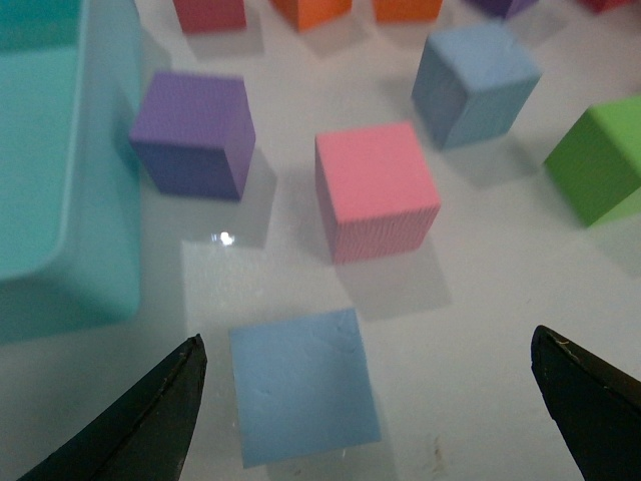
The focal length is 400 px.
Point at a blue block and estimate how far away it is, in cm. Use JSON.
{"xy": [303, 391], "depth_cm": 17.3}
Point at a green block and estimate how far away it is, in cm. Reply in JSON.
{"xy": [593, 164], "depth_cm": 26.4}
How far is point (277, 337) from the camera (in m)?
0.18
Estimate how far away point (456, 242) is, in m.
0.28
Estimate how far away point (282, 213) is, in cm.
28.5
